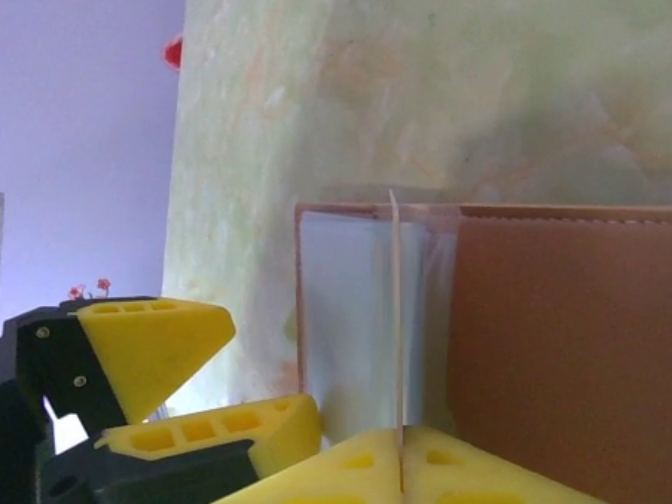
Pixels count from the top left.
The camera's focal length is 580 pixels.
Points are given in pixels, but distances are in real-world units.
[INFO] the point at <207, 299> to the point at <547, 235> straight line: 317 mm.
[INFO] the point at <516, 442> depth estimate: 106 mm.
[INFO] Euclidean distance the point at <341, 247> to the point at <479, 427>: 66 mm.
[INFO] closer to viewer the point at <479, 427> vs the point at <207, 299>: The point at <479, 427>.
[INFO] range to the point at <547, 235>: 97 mm.
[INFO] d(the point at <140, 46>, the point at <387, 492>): 602 mm.
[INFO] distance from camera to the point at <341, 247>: 163 mm.
